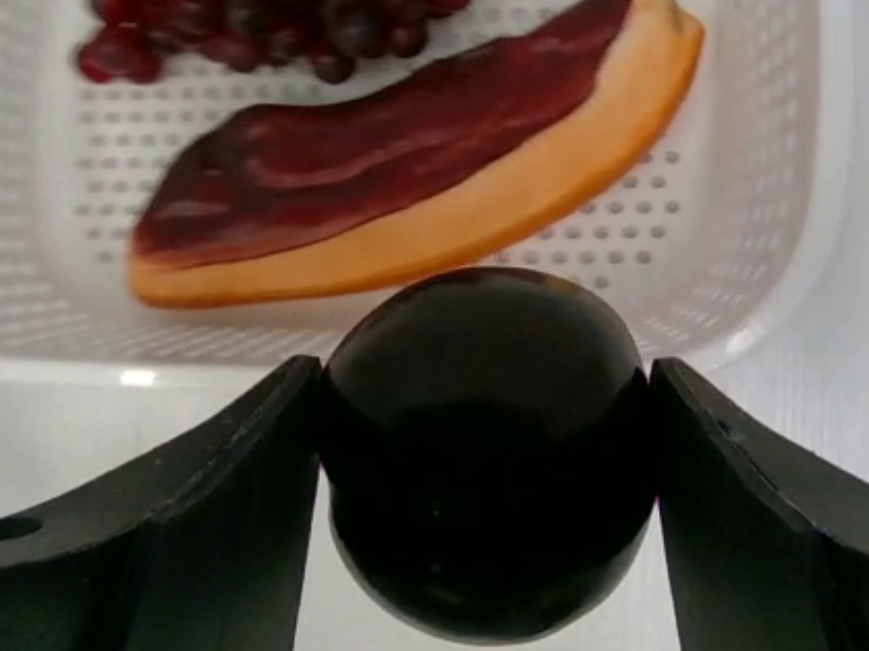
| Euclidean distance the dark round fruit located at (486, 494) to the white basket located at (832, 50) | 20.7 cm |
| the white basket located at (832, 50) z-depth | 26.0 cm |
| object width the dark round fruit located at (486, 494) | 5.1 cm |
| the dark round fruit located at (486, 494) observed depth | 11.5 cm |
